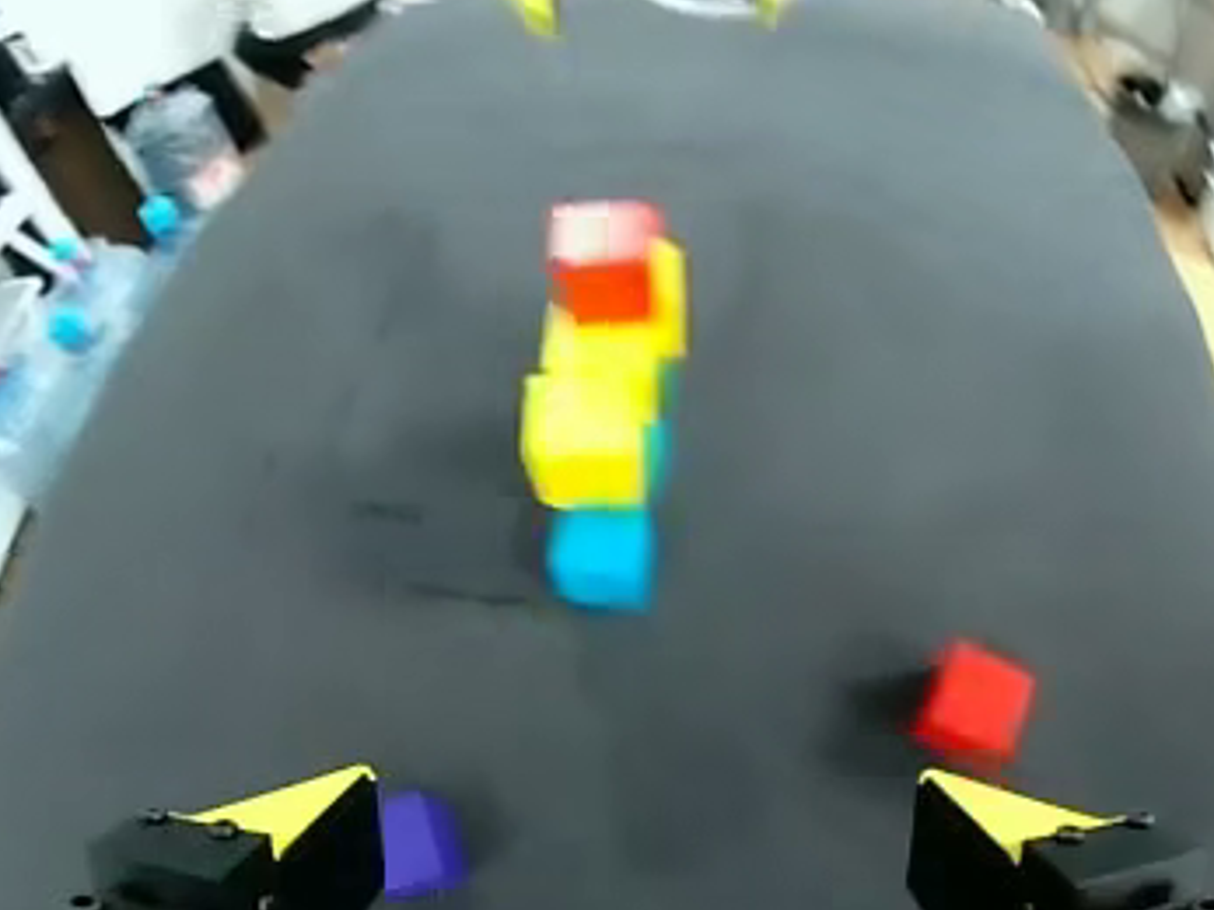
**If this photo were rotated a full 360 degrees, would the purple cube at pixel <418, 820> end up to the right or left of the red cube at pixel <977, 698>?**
left

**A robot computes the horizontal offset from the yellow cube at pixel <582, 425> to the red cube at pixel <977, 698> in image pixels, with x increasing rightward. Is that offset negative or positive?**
positive

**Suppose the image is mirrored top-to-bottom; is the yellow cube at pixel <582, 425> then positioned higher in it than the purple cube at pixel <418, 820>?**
no

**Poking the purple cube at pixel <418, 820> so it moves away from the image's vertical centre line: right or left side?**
right

